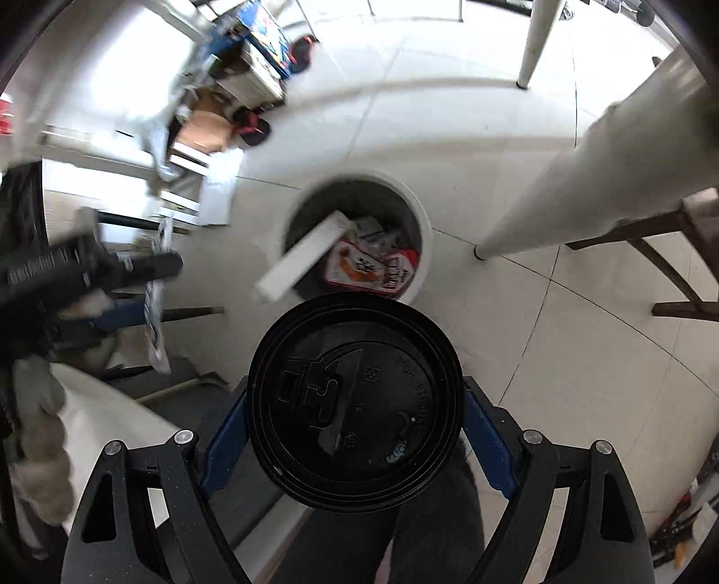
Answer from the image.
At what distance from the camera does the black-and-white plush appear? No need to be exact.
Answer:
No black-and-white plush in view
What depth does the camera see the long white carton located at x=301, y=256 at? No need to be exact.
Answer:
393 mm
